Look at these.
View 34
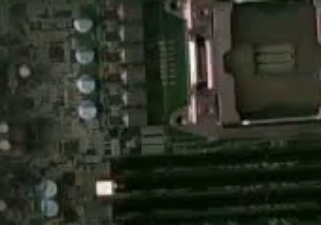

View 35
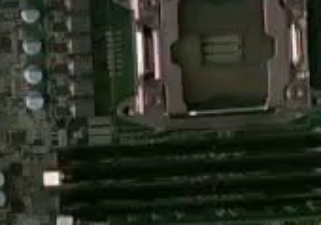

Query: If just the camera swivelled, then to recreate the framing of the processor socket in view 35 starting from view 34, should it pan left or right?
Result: right
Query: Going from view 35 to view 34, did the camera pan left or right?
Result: left
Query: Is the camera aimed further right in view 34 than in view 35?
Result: no
